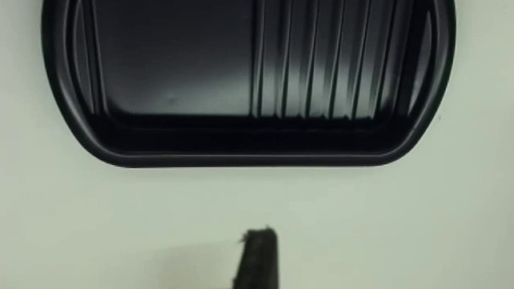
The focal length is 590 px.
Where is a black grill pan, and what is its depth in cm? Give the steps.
Position in the image: (250, 158)
Edge pixels: (41, 40), (450, 68)
Apparent size = √((450 − 41)² + (68 − 40)²) = 410 px
True size ≈ 26.2 cm
Distance from the camera = focal length × true size / apparent size = 590 × 26.2 / 410 = 37.7 cm
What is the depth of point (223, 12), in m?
0.38
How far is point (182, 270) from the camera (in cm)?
48.4
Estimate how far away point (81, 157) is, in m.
0.42
